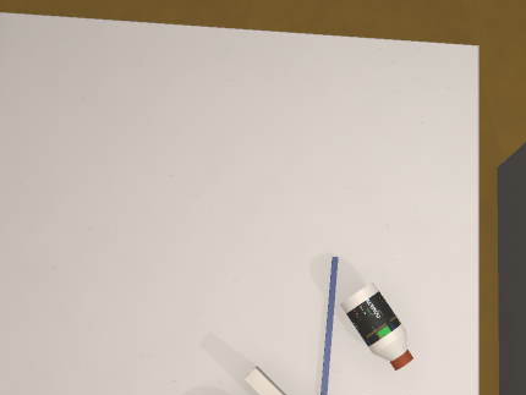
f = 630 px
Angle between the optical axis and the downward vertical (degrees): 14°
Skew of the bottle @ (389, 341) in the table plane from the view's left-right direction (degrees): 57°
